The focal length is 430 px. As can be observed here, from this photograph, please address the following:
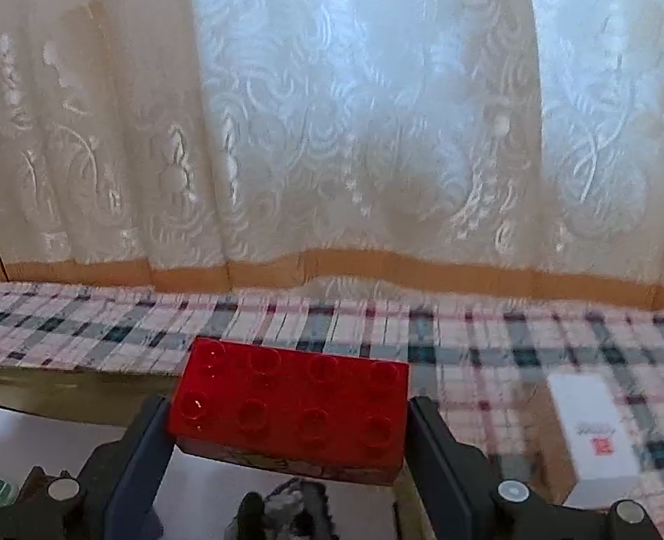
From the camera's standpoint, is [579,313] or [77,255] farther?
[77,255]

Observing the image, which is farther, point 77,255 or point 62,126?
point 77,255

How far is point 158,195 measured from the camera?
36.3 cm

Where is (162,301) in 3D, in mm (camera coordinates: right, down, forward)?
(-160, 30, 387)

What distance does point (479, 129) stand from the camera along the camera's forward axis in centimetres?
31.0

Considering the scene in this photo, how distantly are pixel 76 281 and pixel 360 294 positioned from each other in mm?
307

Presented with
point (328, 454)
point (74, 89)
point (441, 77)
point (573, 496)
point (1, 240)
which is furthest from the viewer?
point (1, 240)

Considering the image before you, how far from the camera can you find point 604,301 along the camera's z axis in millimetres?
364

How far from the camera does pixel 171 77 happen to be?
0.304m

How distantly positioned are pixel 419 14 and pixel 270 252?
0.241 meters

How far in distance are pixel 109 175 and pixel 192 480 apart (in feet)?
0.982

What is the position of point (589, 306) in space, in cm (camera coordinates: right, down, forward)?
(24.9, 3.1, 36.3)

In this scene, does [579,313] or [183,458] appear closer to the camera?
[183,458]

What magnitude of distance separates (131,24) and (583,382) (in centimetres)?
41.0

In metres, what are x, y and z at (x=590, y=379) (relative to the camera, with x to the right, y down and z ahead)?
(0.152, 0.060, 0.213)

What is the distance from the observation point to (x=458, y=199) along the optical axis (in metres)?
0.346

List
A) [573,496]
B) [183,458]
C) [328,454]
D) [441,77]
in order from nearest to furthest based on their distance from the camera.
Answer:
[328,454] → [573,496] → [183,458] → [441,77]

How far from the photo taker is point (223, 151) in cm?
33.6

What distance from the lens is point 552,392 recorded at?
20.6 centimetres

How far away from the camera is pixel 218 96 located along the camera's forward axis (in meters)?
0.309

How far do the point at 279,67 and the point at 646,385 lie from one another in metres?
0.380

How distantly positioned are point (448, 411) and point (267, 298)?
0.639ft

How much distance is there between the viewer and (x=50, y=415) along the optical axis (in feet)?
0.730
